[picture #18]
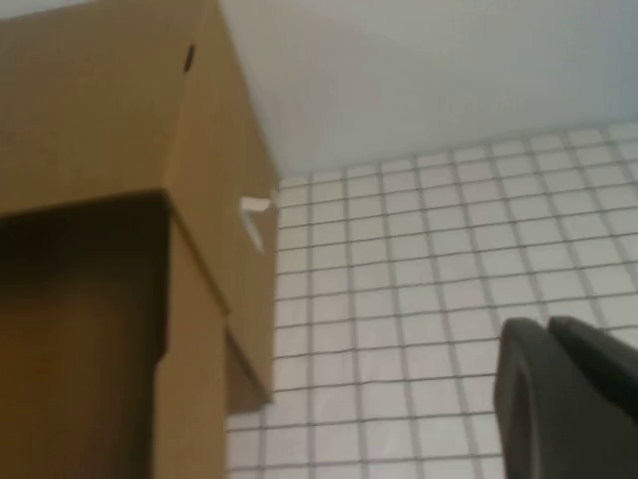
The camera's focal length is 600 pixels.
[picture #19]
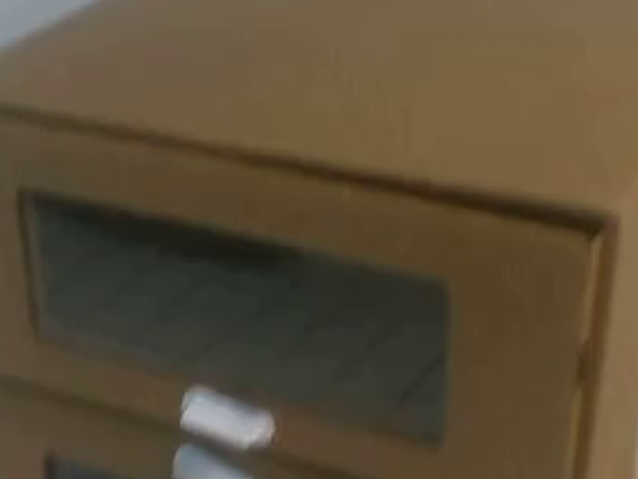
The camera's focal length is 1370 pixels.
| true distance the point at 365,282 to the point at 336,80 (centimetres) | 9.4 |
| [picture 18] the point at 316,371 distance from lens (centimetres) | 58.0 |
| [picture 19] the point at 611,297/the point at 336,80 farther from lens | point at 336,80 |
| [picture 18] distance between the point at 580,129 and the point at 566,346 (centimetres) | 69.2 |
